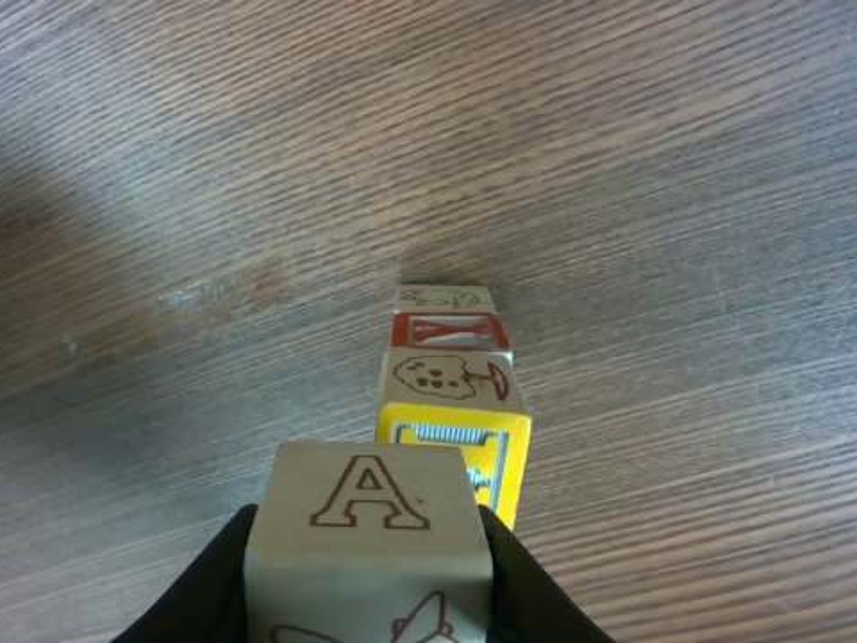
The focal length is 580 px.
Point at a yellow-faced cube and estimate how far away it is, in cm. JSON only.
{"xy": [450, 393], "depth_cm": 11.7}
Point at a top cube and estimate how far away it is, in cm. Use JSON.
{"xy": [422, 297], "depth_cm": 18.1}
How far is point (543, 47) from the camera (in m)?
0.169
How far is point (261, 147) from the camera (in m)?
0.186
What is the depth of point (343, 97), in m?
0.179
